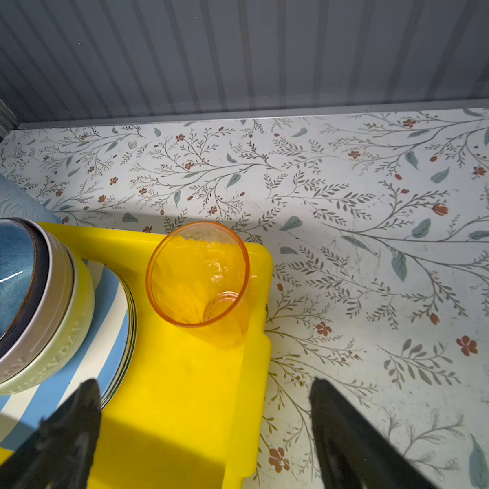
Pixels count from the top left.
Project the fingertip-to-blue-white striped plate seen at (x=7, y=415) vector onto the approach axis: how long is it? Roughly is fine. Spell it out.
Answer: one hundred twenty-five millimetres
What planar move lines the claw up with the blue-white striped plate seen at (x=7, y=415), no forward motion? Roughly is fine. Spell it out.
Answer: left by two hundred twelve millimetres, down by two hundred five millimetres
